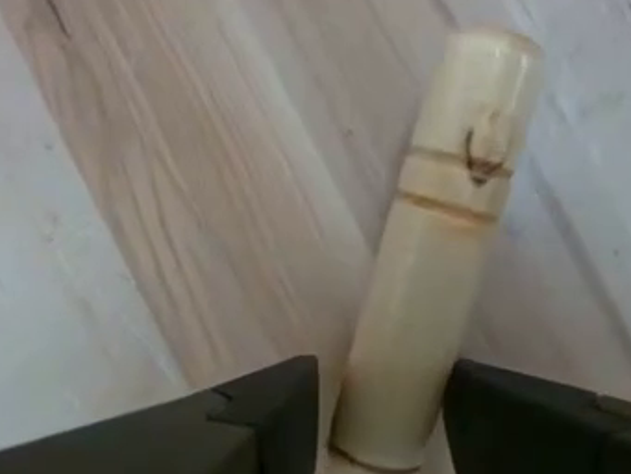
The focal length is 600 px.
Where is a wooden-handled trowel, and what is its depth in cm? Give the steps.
Position in the image: (419, 297)
Opposite edges: (361, 307), (464, 338)
Size in pixels = sqrt((464 - 361)**2 + (338 - 307)**2) = 108 px
Physical size ~ 1.7 cm
Distance from the camera = focal length * physical size / size in pixels = 600 * 1.7 / 108 = 9.4 cm
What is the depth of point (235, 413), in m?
0.068
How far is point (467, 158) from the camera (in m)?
0.092
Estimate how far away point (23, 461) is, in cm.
4.9
